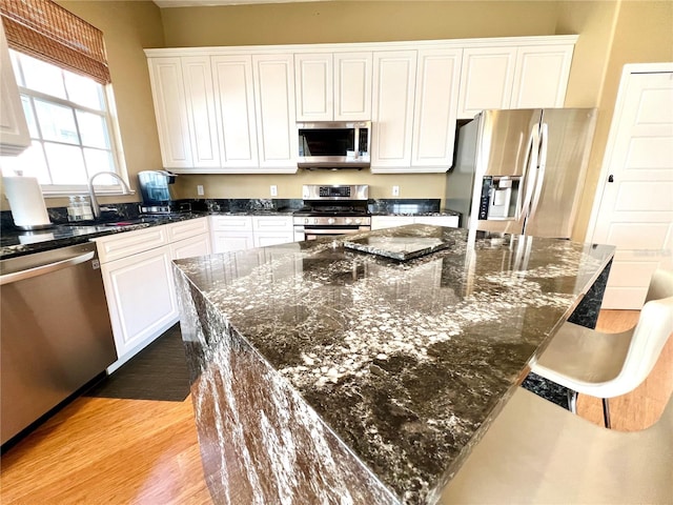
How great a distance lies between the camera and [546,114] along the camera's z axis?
7.63 ft

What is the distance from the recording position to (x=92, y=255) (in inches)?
63.2

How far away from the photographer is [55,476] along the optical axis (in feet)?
3.88

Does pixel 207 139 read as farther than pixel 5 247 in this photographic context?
Yes

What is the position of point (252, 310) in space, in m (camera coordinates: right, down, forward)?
(-0.19, 0.13, 0.63)

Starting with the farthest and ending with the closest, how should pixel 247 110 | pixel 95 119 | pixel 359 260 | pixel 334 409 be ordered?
1. pixel 247 110
2. pixel 95 119
3. pixel 359 260
4. pixel 334 409

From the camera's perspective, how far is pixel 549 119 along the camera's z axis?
233cm

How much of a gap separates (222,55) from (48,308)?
108 inches

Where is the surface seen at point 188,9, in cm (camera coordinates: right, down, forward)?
(-164, -269, 304)

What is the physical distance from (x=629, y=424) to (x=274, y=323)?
6.33ft

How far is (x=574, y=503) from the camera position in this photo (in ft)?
1.76

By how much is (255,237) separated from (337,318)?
258 centimetres

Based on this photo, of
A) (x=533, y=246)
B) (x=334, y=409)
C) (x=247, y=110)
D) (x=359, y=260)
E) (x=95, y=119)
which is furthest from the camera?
(x=247, y=110)

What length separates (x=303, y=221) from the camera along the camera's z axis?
291 centimetres

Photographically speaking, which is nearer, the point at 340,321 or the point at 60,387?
the point at 340,321

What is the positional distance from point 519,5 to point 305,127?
2591mm

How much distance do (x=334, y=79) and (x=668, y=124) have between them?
2950 mm

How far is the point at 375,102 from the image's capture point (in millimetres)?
2875

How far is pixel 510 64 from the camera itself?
8.82 feet

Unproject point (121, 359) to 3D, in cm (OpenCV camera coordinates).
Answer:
(-148, 73, 189)

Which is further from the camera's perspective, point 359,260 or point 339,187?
point 339,187

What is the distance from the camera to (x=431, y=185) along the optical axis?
10.9ft

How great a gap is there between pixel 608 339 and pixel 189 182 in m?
3.95
